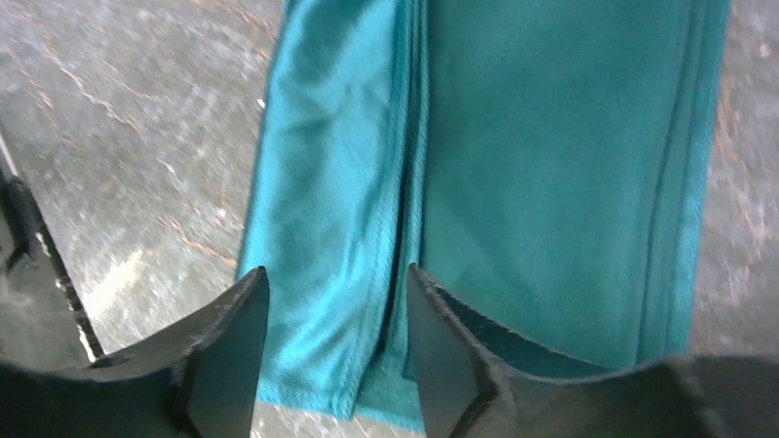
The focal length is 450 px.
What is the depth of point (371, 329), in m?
0.18
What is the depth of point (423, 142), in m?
0.18
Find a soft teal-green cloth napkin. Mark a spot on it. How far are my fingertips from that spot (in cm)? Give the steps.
Where the fingertips would meet: at (336, 277), depth: about 15.0 cm
Soft teal-green cloth napkin: at (483, 143), depth: about 17.7 cm
Forward = object depth - fingertip depth = 17.7 - 15.0 = 2.7 cm
Right of the fingertips: about 5.8 cm
Down from the fingertips: about -5.0 cm
Distance = sqrt(forward^2 + right^2 + down^2) = sqrt(2.7^2 + 5.8^2 + (-5.0)^2) = 8.1 cm
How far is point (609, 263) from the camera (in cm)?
15.8
